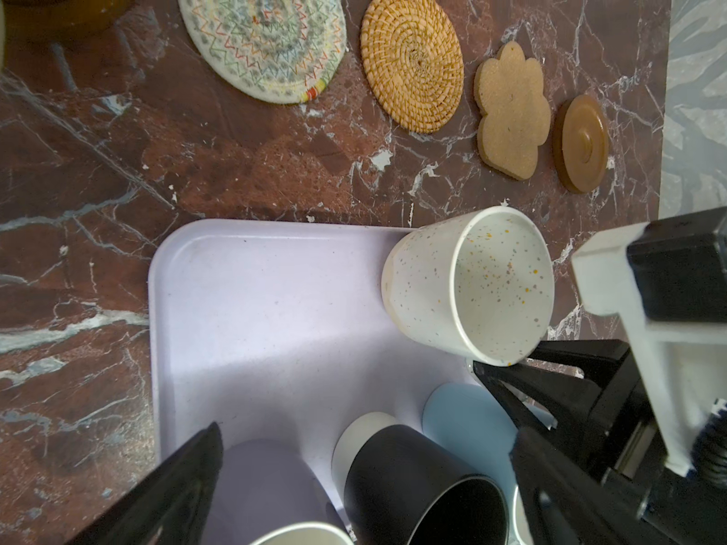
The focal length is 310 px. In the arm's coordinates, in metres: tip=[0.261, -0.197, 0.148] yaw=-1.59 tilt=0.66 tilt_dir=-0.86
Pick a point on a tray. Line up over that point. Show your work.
Tray: pixel (281, 350)
Going straight down, the gripper lands at: (264, 341)
Gap right in the picture: about 0.011 m
Gap up in the picture: about -0.008 m
Picture right, in the arm's axes = (cos(yaw), sin(yaw)) = (cos(-1.59), sin(-1.59)) = (-0.019, -1.000)
Picture up, in the arm's axes = (-sin(yaw), cos(yaw)) = (1.000, -0.019)
Move = gap right * picture right + gap up * picture up = 0.011 * (-0.019, -1.000) + (-0.008) * (1.000, -0.019) = (-0.008, -0.011) m
Goal = tip + move = (0.261, -0.197) + (-0.008, -0.011) = (0.253, -0.208) m
Distance to move = sqrt((-0.008)^2 + (-0.011)^2) = 0.014 m
Lined up to begin with (within 0.02 m)? 0.014 < 0.02, so yes
